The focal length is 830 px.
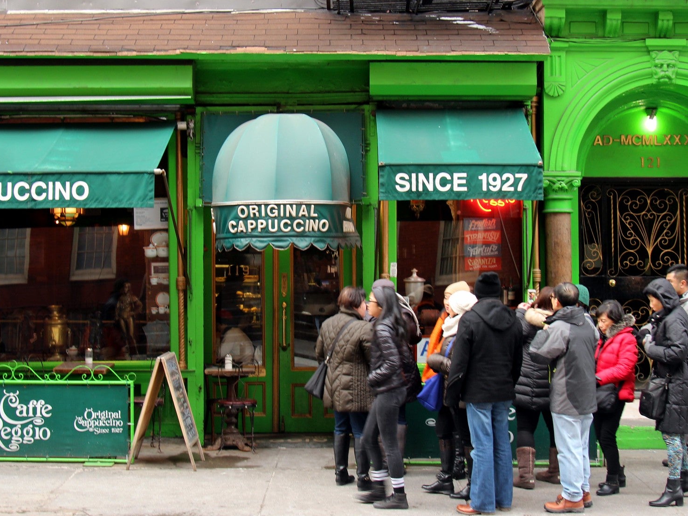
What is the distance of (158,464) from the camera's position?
8.23m

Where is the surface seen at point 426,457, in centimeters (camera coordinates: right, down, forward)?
(80, 195, 817)

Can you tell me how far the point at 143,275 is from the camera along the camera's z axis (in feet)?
30.9

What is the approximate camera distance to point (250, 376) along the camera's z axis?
379 inches

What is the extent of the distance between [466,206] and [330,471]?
11.3 ft

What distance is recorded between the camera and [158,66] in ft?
28.3

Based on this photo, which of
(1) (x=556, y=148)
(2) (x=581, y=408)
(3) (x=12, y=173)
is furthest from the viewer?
(1) (x=556, y=148)

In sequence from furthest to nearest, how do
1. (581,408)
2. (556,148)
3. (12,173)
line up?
1. (556,148)
2. (12,173)
3. (581,408)

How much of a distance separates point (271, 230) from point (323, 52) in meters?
2.09

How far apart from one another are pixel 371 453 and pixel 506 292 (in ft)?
11.2

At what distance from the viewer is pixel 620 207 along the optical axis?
32.4ft

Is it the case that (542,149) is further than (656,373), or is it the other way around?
(542,149)

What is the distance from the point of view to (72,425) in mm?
8139

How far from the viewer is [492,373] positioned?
6.43 m

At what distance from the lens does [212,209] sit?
8212 millimetres

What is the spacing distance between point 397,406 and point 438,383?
0.77 m

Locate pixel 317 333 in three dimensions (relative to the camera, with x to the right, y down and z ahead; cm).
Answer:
(-31, 88, 980)

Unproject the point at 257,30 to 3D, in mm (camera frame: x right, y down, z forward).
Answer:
(-938, -2459, 9001)

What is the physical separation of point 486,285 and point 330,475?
8.64 feet

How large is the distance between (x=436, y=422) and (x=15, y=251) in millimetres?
5170

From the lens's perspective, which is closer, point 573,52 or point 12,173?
point 12,173

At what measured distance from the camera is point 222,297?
9767mm
